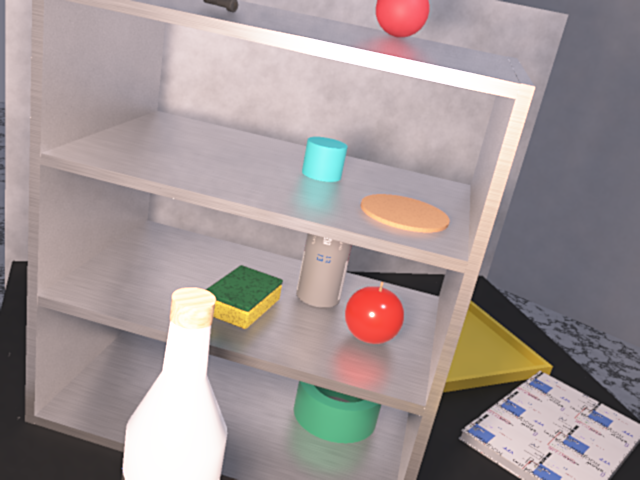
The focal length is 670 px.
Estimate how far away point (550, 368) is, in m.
1.05
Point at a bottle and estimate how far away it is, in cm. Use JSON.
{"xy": [179, 404], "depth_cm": 47.6}
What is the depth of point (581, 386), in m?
1.05
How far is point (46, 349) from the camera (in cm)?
73.6
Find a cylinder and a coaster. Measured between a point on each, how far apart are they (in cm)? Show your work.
Cylinder: at (324, 159), depth ≈ 70.3 cm
Coaster: at (405, 213), depth ≈ 65.1 cm
Gap across the image ≈ 9.8 cm
Depth gap = 70.3 − 65.1 = 5.2 cm
Distance = √(gap across the image² + depth gap²) = √(9.8² + 5.2²) = 11.1 cm
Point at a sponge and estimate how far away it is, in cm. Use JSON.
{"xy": [244, 295], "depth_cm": 71.4}
